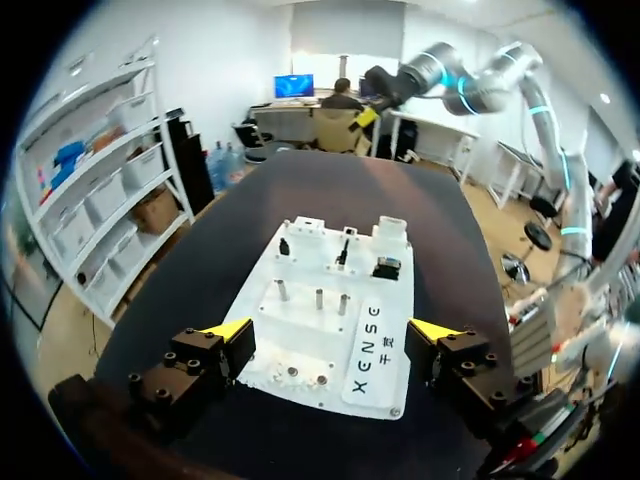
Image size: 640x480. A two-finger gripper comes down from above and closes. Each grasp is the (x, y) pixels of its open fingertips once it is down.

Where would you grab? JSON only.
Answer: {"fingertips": [[336, 236], [361, 239]]}

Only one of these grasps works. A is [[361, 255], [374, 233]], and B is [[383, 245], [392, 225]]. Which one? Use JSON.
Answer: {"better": "B", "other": "finger_hits_object"}

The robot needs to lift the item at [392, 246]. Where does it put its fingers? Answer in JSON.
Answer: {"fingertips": [[365, 227], [413, 243]]}

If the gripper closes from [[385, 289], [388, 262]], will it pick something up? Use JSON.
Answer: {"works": true}

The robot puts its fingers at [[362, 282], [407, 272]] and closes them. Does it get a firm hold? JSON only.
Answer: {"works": true}

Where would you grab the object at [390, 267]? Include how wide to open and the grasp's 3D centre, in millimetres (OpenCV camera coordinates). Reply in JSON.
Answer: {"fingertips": [[368, 271], [401, 276]], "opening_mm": 53, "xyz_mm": [84, 44, 312]}

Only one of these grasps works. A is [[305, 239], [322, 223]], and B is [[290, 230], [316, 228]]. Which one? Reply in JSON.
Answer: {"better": "A", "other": "finger_hits_object"}

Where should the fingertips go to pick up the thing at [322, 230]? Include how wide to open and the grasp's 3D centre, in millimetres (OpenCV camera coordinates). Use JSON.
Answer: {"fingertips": [[294, 220], [319, 243]], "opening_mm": 87, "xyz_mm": [-44, -25, 391]}

